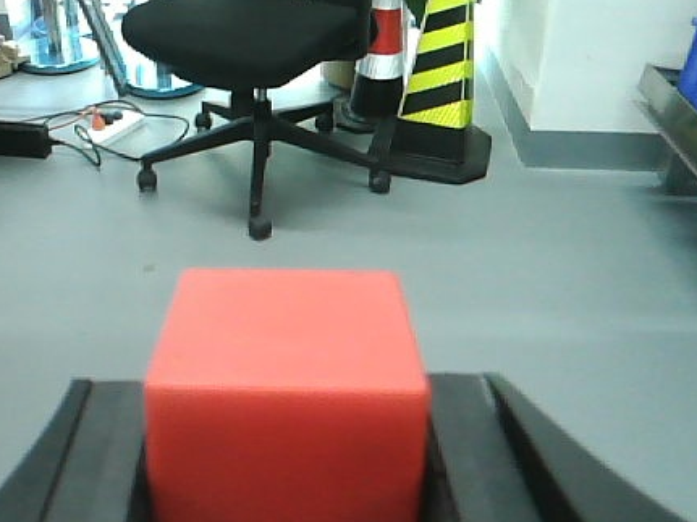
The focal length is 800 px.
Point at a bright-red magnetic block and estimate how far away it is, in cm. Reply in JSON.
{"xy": [285, 388], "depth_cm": 9.2}
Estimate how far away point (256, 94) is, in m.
2.104
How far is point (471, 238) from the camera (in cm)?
193.5
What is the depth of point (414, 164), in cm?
221.1
